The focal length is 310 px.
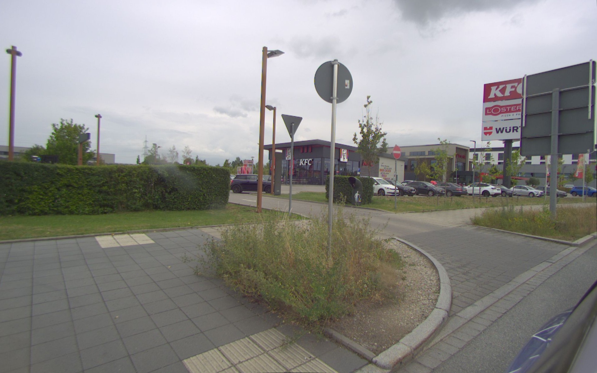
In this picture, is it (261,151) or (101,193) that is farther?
(261,151)

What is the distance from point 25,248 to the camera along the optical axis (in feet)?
16.5

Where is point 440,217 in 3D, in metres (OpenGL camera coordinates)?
(5.46, -1.25, -11.55)

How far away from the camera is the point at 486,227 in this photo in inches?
387

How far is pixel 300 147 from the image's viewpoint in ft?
164

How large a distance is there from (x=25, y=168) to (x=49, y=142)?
18752mm

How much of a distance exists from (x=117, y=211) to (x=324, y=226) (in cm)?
684

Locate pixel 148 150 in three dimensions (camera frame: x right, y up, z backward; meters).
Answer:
(-26.32, 5.54, -55.57)

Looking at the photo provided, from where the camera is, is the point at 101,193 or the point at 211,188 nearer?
the point at 101,193

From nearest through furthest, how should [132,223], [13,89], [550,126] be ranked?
[132,223] < [13,89] < [550,126]

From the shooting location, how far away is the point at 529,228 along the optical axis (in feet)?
30.6

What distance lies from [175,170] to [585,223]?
13.8 metres

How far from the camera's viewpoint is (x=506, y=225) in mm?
9655

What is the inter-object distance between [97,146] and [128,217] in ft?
69.0

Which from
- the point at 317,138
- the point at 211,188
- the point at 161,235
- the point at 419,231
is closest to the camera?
the point at 161,235

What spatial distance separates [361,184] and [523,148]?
7.38m

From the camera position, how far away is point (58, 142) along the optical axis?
22.7m

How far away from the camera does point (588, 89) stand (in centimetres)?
1215

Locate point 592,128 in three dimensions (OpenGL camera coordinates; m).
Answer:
(11.64, 2.05, -12.06)

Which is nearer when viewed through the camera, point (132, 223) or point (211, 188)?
point (132, 223)

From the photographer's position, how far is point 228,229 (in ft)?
24.3

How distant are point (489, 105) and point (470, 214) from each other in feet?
183

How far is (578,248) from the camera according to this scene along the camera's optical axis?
7.30 m
